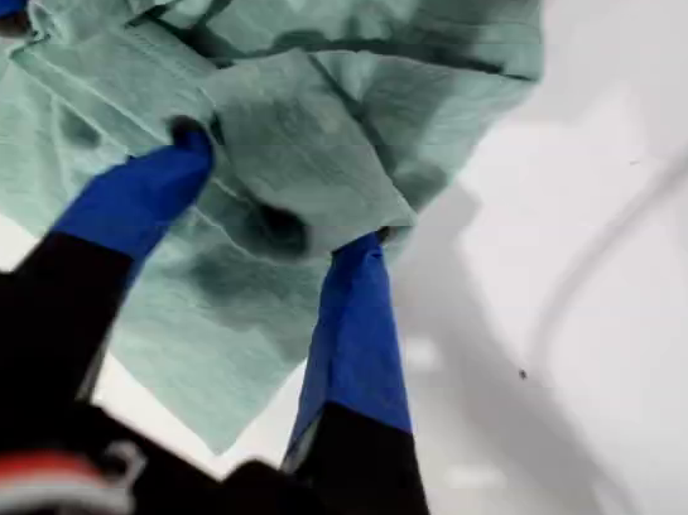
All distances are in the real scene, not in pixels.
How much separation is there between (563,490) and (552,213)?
3.61 inches

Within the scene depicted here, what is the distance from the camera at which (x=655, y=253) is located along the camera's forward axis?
0.164 metres

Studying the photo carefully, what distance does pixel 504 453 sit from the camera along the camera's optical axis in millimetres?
204

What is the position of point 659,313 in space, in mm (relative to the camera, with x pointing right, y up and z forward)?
(84, -15, 168)

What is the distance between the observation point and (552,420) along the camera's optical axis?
192 mm

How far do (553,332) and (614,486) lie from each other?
5.3 centimetres

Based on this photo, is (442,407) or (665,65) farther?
(442,407)

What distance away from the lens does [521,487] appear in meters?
0.205

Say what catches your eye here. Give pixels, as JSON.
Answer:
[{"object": "t-shirt", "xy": [313, 104]}]

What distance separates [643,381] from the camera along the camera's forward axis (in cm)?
17.7

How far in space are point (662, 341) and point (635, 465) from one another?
0.138ft

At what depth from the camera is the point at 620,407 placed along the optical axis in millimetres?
182

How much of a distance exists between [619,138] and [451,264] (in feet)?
0.188

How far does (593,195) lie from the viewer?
0.165 metres

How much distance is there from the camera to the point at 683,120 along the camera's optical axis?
15.1cm

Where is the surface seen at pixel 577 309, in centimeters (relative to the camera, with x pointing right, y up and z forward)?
(6.6, -1.5, 17.7)
